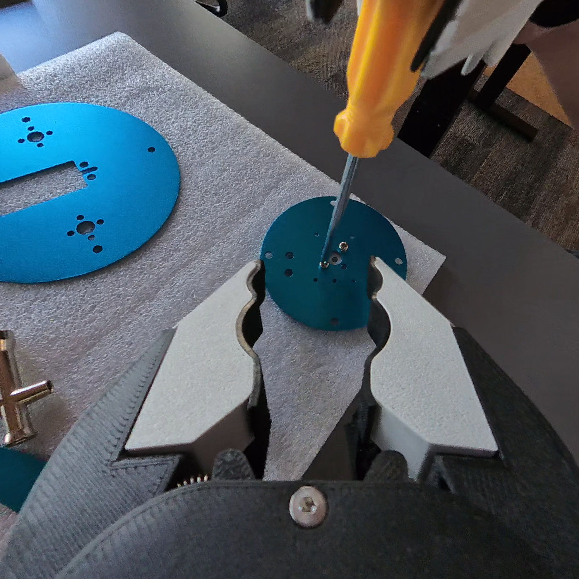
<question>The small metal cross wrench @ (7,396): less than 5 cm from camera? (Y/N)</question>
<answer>N</answer>
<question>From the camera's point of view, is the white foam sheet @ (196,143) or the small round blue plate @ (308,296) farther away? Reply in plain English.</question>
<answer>The white foam sheet is farther.</answer>
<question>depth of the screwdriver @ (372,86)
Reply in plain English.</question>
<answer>Around 7.5 cm.</answer>
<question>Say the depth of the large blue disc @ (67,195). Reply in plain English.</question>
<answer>Depth: 17.7 cm.</answer>
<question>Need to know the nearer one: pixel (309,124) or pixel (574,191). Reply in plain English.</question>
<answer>Pixel (309,124) is closest.</answer>
